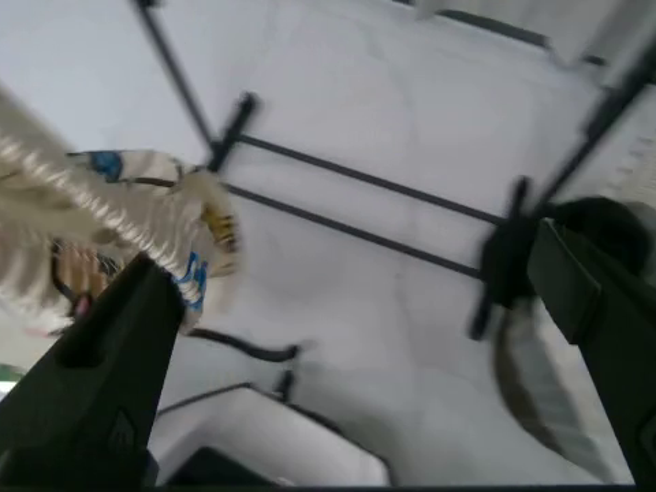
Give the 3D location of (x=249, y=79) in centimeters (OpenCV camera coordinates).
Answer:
(-21.6, -45.7, 122.0)

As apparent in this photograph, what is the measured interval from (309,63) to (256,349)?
2.577 ft

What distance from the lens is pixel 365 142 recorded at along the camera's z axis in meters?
1.125

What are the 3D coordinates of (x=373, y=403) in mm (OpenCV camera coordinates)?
(93, 320, 895)

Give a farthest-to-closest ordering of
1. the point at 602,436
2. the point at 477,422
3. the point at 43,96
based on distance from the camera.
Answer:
the point at 43,96 → the point at 477,422 → the point at 602,436

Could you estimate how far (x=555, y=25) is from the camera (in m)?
1.128

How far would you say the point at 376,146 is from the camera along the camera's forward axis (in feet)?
3.670

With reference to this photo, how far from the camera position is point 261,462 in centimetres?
64.1

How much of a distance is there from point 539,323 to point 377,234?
47.2 cm

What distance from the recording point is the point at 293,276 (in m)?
1.002

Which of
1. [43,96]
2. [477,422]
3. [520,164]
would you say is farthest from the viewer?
[43,96]

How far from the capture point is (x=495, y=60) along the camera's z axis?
1.193 metres

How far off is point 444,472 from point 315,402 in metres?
0.283

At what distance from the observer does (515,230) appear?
0.584 m

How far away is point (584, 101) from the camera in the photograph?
113.5 cm

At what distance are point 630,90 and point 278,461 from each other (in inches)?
25.92

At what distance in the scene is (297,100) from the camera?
1186 millimetres

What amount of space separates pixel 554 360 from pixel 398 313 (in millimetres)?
393

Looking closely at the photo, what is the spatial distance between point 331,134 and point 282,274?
39.1 cm

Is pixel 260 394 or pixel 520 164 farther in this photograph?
pixel 520 164

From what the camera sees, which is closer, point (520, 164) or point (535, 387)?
point (535, 387)

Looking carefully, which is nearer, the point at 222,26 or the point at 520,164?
the point at 520,164

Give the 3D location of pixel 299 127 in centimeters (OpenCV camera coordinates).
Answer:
(-7.3, -30.6, 115.1)
